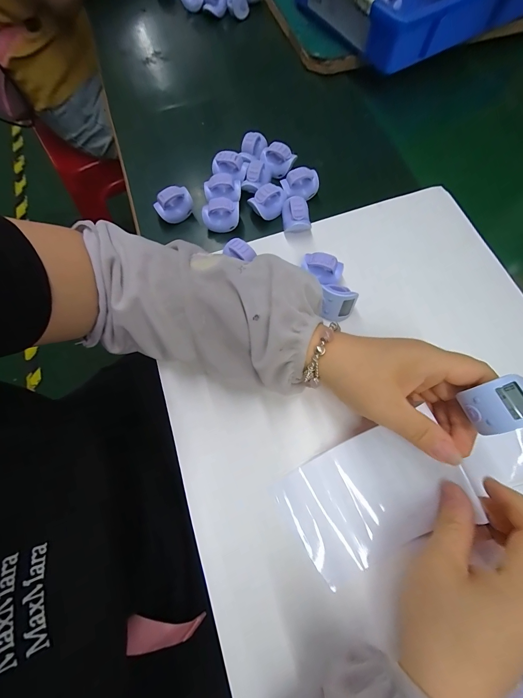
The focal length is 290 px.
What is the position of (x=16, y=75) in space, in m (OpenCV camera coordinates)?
(-0.475, -0.531, 0.572)

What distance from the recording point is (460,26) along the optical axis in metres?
0.369

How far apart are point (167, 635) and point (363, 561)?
23.2cm

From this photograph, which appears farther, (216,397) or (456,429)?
(216,397)

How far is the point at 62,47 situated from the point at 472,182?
1.340 m

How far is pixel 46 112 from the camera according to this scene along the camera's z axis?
24.97 inches

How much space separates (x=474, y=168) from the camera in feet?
3.653

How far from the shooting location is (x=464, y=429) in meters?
0.213

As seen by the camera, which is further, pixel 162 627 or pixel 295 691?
pixel 162 627

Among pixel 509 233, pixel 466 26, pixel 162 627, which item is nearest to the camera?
pixel 162 627

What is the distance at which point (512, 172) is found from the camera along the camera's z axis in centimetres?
108.9

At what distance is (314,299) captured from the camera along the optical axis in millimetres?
239

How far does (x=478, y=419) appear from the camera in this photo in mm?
193

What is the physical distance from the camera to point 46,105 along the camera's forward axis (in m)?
0.630

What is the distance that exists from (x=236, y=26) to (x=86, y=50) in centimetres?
28.5

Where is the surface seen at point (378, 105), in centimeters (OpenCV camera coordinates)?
(22.2, -46.1, 55.9)

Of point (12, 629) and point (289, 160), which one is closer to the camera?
point (12, 629)

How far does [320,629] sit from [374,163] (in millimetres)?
832

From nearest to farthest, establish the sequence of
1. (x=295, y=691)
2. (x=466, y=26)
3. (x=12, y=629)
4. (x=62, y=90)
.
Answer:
(x=12, y=629) < (x=295, y=691) < (x=466, y=26) < (x=62, y=90)

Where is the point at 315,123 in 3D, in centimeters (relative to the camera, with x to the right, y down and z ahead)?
(10.9, -45.4, 59.2)

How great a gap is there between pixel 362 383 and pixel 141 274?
18.0 centimetres

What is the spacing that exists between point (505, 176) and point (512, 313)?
1.171 metres

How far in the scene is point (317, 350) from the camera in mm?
221
